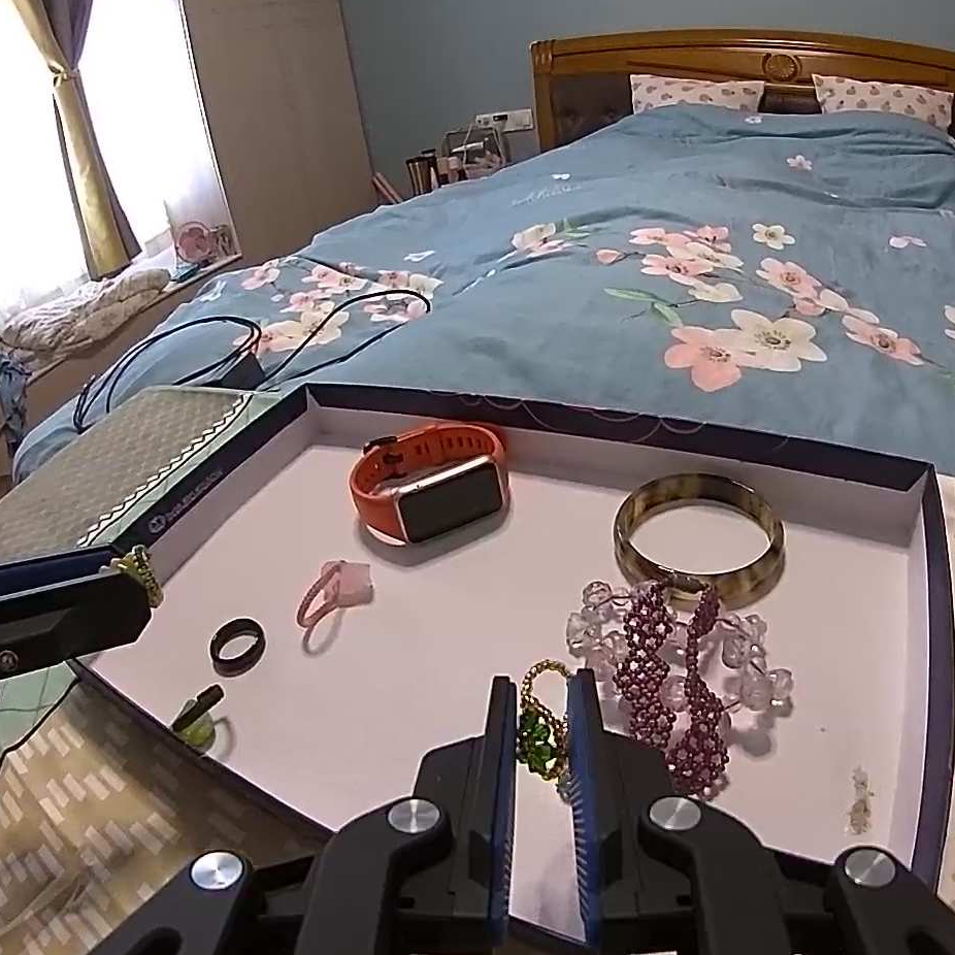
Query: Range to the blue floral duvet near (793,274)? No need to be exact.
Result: 649 millimeters.
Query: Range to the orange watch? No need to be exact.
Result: 241 millimeters.
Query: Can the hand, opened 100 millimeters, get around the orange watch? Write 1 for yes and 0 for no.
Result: 1
